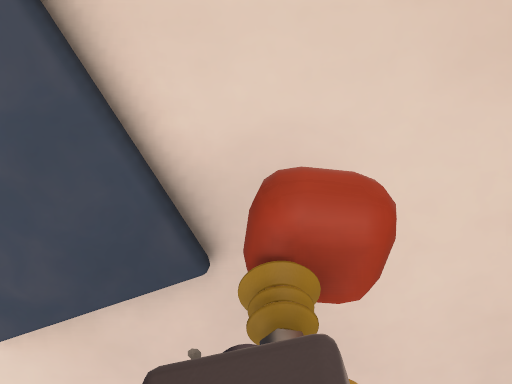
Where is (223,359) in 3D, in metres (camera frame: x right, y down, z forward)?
(-0.005, 0.026, 0.064)

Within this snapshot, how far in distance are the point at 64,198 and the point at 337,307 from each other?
21.9cm

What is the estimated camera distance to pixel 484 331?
14.21 inches

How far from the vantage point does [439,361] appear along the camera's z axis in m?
0.383

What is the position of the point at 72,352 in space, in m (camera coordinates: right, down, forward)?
(-0.158, 0.138, 0.362)

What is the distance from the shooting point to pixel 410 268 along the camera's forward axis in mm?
317

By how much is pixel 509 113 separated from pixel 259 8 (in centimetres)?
15.9

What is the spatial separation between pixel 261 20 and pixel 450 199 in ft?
0.562

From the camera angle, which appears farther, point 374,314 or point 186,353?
point 186,353

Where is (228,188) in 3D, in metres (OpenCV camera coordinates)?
(-0.018, -0.002, 0.272)

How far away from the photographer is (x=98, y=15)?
21.2 cm

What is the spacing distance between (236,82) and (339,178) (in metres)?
0.130

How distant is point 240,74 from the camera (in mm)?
231

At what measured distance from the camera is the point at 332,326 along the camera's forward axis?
352 mm

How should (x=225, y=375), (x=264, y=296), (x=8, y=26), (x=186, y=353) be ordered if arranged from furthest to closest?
(x=186, y=353) > (x=8, y=26) > (x=264, y=296) > (x=225, y=375)

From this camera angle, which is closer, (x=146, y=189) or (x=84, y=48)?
(x=84, y=48)

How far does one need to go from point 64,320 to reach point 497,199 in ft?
1.052

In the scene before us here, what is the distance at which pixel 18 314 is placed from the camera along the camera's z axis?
1.008 feet

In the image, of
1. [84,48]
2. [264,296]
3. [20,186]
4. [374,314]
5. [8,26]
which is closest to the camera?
[264,296]

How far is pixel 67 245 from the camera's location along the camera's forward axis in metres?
0.272

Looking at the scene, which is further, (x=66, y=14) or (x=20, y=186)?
(x=20, y=186)

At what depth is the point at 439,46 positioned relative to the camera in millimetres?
225

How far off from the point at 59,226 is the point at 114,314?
0.349 ft
